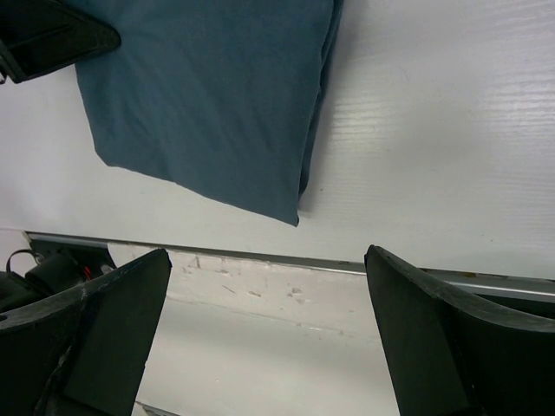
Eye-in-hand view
Q1. remaining fingertip advance to the teal-blue cloth @ (241, 132)?
A1. 14.2 cm.

Q2. How far should the hand move laterally to line up with the teal-blue cloth @ (241, 132)?
A2. 2.4 cm to the left.

